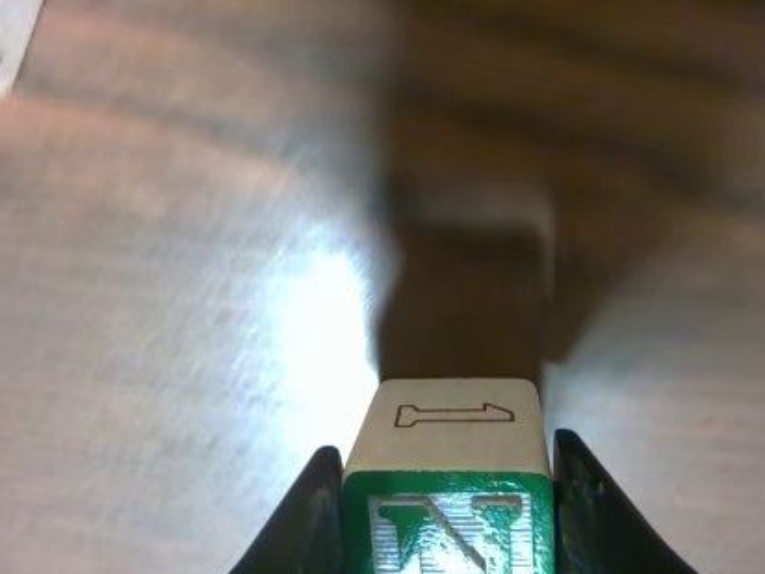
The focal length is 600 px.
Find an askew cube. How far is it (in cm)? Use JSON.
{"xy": [446, 493], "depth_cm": 8.2}
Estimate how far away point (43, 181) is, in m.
0.103
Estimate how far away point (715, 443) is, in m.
0.112
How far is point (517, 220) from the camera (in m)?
0.098
